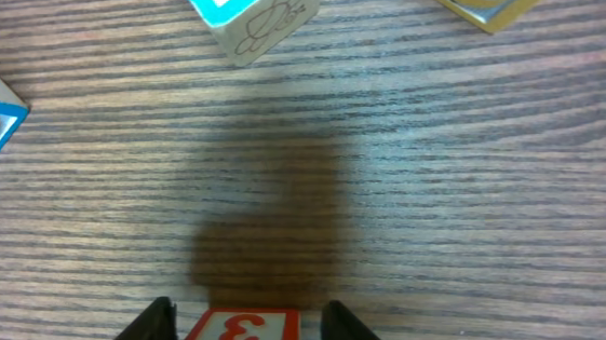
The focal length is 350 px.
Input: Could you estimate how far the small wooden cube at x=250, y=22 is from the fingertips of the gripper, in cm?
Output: The fingertips are 7.6 cm from the small wooden cube at x=250, y=22.
